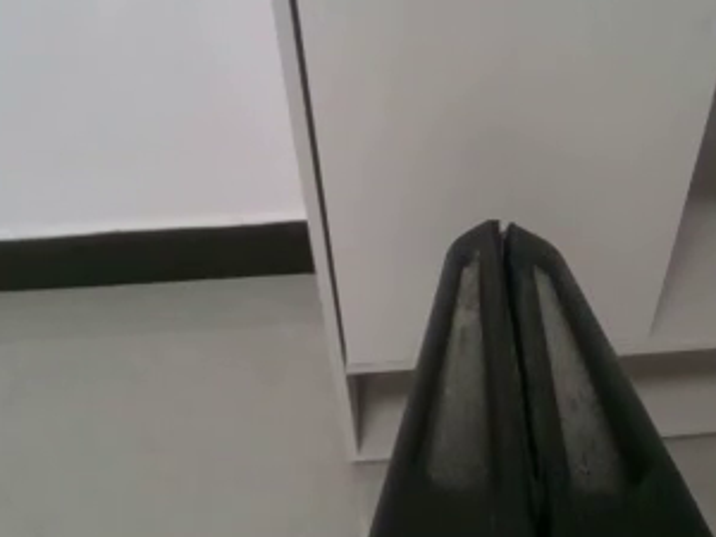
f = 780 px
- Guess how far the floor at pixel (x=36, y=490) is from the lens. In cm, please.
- 69.3 cm
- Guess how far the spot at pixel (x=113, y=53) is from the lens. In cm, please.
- 68.8 cm
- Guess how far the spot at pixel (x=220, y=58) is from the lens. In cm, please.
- 68.9 cm
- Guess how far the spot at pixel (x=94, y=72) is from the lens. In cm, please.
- 69.9 cm
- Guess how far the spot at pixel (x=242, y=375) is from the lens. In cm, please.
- 75.5 cm
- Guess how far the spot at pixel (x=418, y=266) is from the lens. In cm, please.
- 51.3 cm
